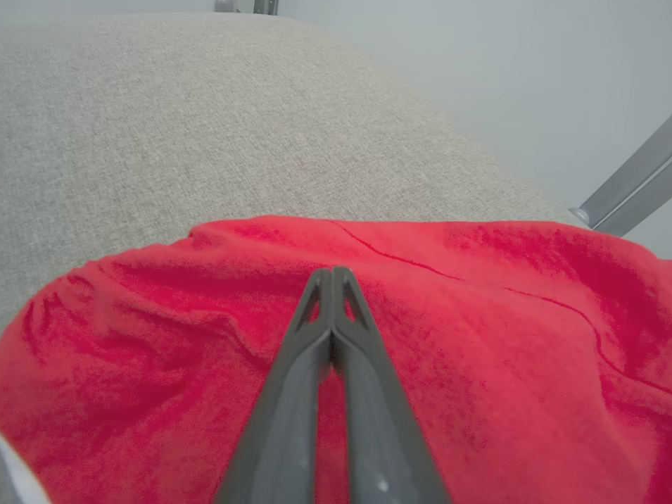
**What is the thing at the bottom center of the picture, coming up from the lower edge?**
It's a pair of dark grey gripper fingers that meet at a narrow tip.

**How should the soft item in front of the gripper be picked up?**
Pinch a raised fold of the fabric between the fingertips and lift slowly, since it is soft and will drape as it comes up.

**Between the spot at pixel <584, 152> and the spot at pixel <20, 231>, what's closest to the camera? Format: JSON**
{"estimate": "spot at pixel <20, 231>"}

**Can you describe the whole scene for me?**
A bright red piece of fabric lies in loose folds on a grey woven surface with a rounded edge, with dark gripper fingers pointing at it from below. Behind the surface is a plain pale grey background, with a metallic bar at the right.

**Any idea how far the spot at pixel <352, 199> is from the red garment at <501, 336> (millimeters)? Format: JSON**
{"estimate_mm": 125}

